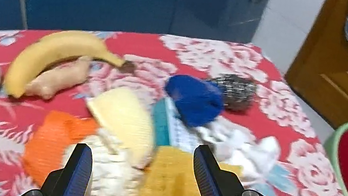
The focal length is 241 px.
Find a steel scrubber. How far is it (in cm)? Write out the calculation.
Location: (240, 90)
Edge pixels: (226, 110), (235, 74)
Size in pixels = √((235 - 226)² + (110 - 74)²) = 37 px
True size ≈ 4.4 cm
Distance = focal length · true size / size in pixels = 241 · 4.4 / 37 = 28.7 cm
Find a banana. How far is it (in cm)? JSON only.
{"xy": [57, 55], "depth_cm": 28.4}
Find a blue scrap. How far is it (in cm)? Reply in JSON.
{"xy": [193, 100], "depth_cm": 21.0}
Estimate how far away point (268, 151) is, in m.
0.191
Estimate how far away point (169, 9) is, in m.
0.734
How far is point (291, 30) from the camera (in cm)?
113.6
